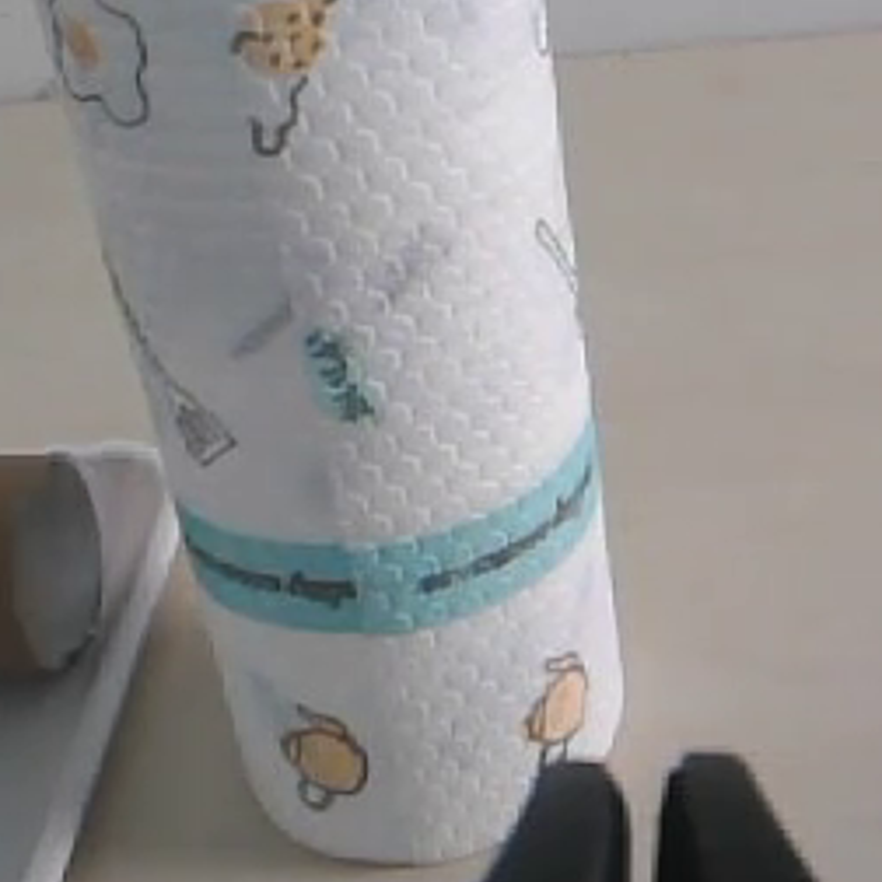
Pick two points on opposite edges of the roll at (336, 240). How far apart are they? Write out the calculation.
True span ≈ 7.6 cm
Endpoints: (109, 267), (564, 214)
Apparent span = √((564 - 109)² + (267 - 214)²) = 458 px
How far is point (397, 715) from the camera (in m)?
0.324
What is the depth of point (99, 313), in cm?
54.2
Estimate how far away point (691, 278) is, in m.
0.531
